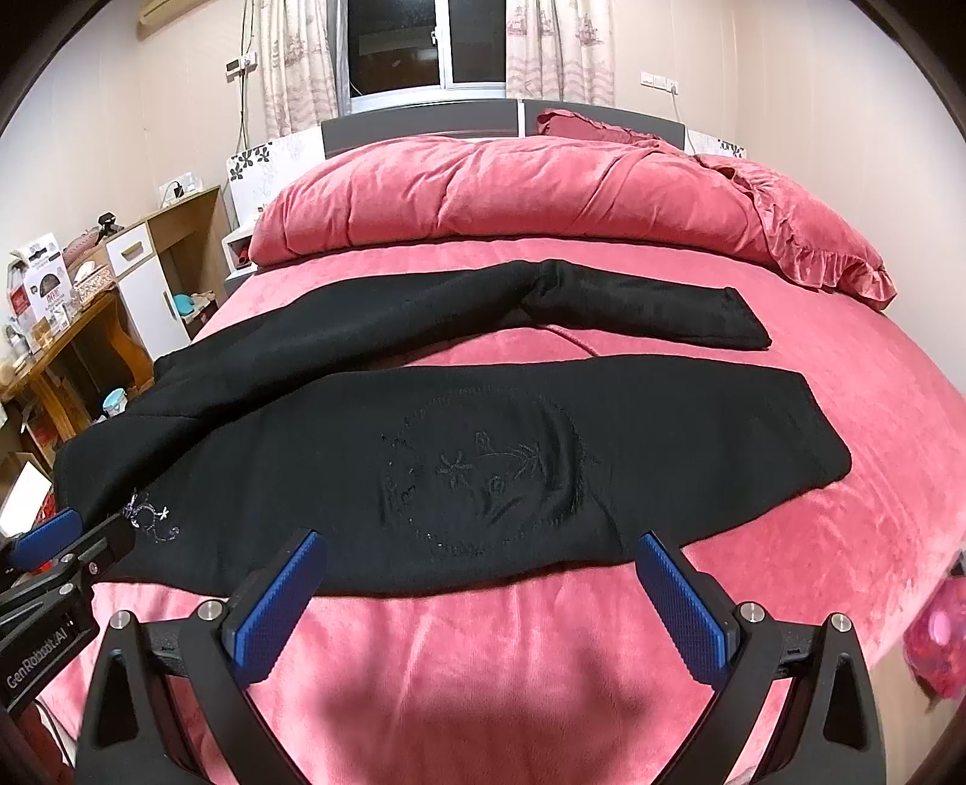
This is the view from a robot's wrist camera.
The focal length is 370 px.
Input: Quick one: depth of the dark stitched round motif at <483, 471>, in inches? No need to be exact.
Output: 10 inches
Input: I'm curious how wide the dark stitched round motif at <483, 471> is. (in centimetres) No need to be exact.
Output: 14 centimetres
